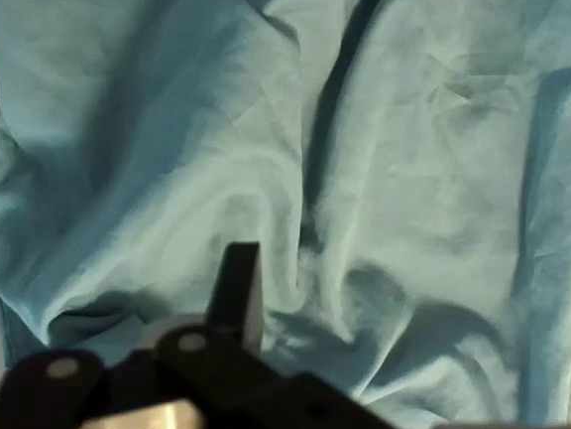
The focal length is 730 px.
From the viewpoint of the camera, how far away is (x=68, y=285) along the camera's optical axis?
35.9 cm

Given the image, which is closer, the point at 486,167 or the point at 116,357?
the point at 116,357

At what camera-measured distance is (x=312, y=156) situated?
394mm

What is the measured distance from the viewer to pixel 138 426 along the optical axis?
0.376 ft

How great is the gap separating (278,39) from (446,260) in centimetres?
15.9

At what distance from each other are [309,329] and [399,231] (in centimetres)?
7.4

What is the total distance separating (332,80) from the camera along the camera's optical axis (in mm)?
388

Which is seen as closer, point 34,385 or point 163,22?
point 34,385

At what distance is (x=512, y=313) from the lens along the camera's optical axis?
412mm

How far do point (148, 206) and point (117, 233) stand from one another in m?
0.021

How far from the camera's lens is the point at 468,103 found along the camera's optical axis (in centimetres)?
39.6

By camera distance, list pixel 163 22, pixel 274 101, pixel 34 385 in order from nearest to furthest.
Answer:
pixel 34 385
pixel 274 101
pixel 163 22

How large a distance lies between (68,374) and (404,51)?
1.014 feet

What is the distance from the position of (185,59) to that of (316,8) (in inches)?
2.87

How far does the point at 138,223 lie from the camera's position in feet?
1.160

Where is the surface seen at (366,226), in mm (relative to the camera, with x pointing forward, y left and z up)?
(407, -46, -7)

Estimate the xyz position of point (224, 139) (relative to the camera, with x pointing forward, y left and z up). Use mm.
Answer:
(341, 28, 35)

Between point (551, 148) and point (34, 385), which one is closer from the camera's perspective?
point (34, 385)

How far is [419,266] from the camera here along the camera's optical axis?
409mm

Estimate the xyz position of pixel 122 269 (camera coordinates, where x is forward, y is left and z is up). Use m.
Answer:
(0.367, 0.080, -0.027)

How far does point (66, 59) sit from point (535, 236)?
0.885ft

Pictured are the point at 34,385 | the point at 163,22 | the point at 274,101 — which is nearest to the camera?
the point at 34,385

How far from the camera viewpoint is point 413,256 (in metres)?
0.409
